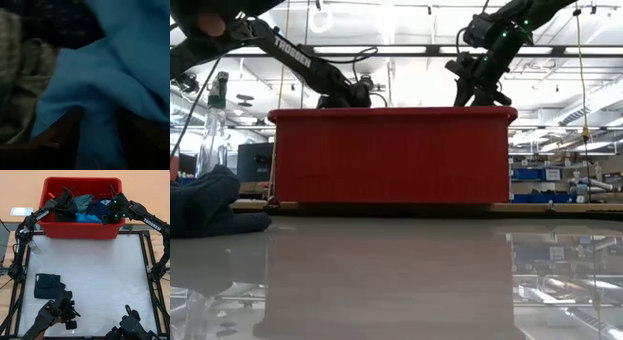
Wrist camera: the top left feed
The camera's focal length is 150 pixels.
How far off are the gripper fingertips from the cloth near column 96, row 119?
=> about 8mm
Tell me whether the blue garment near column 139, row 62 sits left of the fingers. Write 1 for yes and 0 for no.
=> 0
